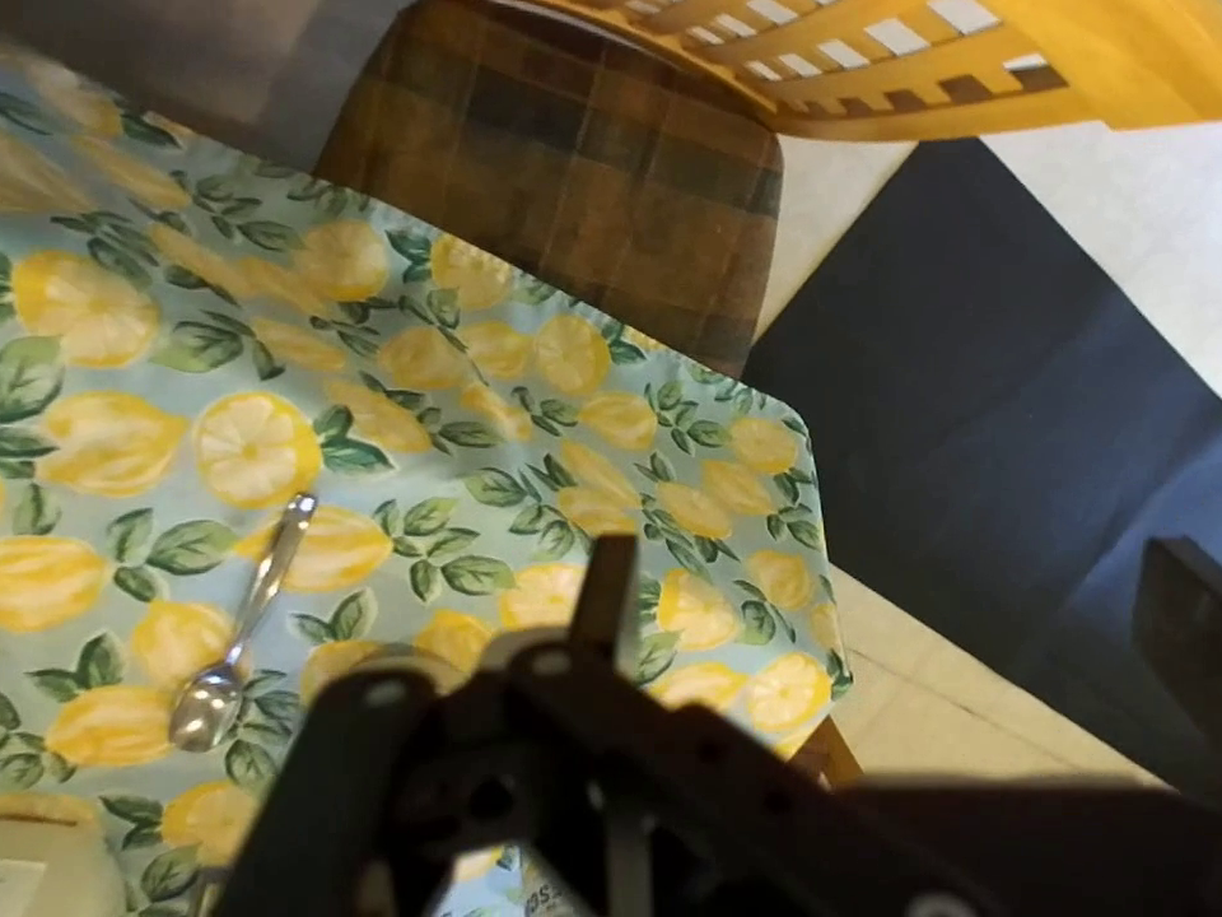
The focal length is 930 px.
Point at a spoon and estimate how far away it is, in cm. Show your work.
Location: (243, 623)
Opposite edges: (183, 749), (305, 535)
Apparent span = √((305 − 183)² + (749 − 535)²) = 246 px
Real span ≈ 17.5 cm
Distance = focal length × real span ÷ apparent span = 930 × 17.5 ÷ 246 = 66.2 cm
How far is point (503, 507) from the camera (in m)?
0.653
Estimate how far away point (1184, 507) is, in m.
1.899
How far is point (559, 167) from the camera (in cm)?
84.6
